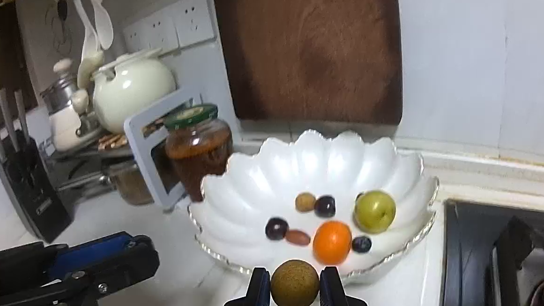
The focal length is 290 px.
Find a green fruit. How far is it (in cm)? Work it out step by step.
Location: (374, 206)
Edge pixels: (374, 190), (374, 233)
Apparent size = 233 - 190 = 43 px
Physical size: about 4.8 cm
Depth = focal length * physical size / apparent size = 290 * 4.8 / 43 = 32.4 cm
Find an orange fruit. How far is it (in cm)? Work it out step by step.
Location: (332, 238)
Edge pixels: (313, 242), (351, 242)
Apparent size = 351 - 313 = 38 px
Physical size: about 3.8 cm
Depth = focal length * physical size / apparent size = 290 * 3.8 / 38 = 29.0 cm
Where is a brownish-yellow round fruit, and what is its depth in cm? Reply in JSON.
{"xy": [294, 284], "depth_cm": 11.6}
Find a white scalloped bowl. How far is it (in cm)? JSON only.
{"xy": [260, 187], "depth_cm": 42.0}
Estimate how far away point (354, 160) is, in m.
0.42
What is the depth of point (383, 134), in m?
0.41
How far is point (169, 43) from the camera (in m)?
0.46
